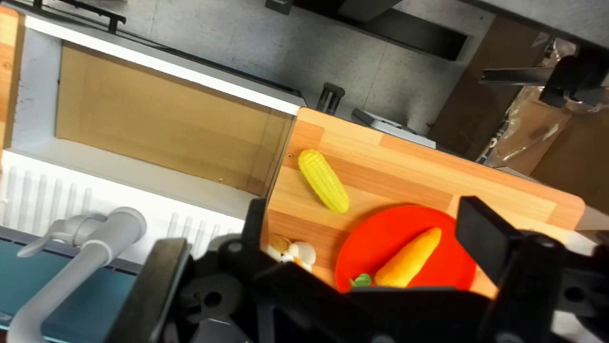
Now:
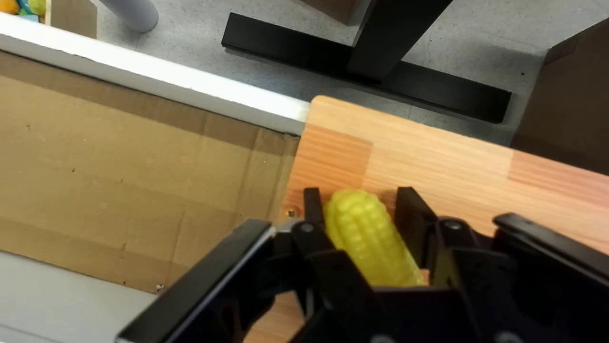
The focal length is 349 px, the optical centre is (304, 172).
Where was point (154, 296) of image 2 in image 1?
[218, 183]
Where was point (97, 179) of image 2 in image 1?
[188, 126]
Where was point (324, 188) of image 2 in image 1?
[302, 147]
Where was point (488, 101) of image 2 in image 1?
[445, 43]
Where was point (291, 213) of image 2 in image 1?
[289, 156]
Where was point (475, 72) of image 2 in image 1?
[439, 16]
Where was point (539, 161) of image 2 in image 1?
[393, 138]
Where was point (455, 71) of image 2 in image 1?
[424, 15]
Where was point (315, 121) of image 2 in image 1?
[301, 118]
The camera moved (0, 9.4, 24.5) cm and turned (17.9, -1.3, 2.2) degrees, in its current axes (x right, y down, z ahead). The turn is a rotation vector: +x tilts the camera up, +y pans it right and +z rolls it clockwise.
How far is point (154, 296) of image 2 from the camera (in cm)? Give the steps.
In image 1: (218, 183)
Lens distortion: small
Without the rotation = (218, 183) rotated by (-17.9, 1.3, -2.2) degrees = (224, 300)
Parallax in x = 224 − 154 = 70 px
Pixels from centre = 224 − 304 = -80 px
Depth = (focal length × move right − pixels from centre × move ahead) / parallax = (349 × 0 − (-80) × 24.5) / 70 = (0 − (-1960)) / 70 = 1960 / 70 = 28.0 cm
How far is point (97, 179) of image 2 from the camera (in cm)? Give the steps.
In image 1: (188, 126)
Lens distortion: small
Without the rotation = (188, 126) rotated by (-17.9, 1.3, -2.2) degrees = (196, 240)
Parallax in x = 196 − 97 = 99 px
Pixels from centre = 196 − 304 = -108 px
Depth = (focal length × move right − pixels from centre × move ahead) / parallax = (349 × 0 − (-108) × 24.5) / 99 = (0 − (-2646)) / 99 = 2646 / 99 = 26.7 cm
